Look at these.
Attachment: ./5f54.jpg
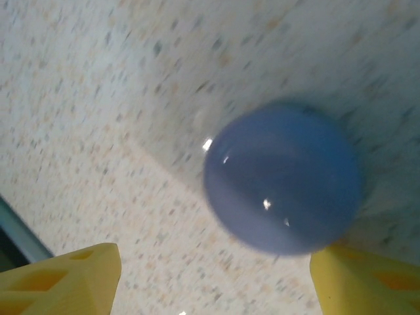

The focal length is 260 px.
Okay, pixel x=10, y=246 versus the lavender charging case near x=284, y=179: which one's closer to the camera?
Weighing pixel x=10, y=246 against the lavender charging case near x=284, y=179 for camera distance, the nearer is the lavender charging case near x=284, y=179.
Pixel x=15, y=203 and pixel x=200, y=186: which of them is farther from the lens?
Ranking pixel x=15, y=203 and pixel x=200, y=186 by depth, the farther comes out as pixel x=15, y=203.
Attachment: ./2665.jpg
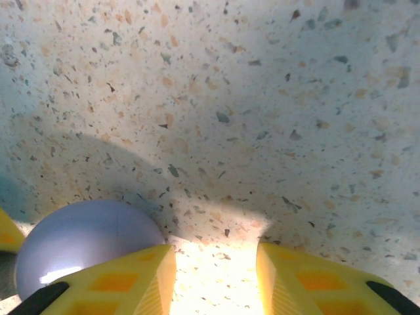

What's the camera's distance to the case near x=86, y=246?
Relative to the camera, the case near x=86, y=246 sits at a depth of 3.1 in.
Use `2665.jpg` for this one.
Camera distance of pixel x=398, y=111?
From the lens, pixel x=398, y=111 is about 2.4 in away.
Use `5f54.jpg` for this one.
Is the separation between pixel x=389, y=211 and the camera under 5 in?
Yep.
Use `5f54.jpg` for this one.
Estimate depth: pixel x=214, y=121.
The range from the camera to pixel x=214, y=121 is 4.0 in.
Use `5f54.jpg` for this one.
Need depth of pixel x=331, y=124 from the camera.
Pixel x=331, y=124 lies at roughly 3.2 in from the camera.
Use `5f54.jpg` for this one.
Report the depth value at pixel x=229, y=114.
From where the picture was taken, pixel x=229, y=114 is about 3.8 in away.
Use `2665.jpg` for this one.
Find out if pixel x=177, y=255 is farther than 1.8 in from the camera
Yep.
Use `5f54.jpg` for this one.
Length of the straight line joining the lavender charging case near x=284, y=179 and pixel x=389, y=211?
The actual distance between the lavender charging case near x=284, y=179 and pixel x=389, y=211 is close to 1.4 in.
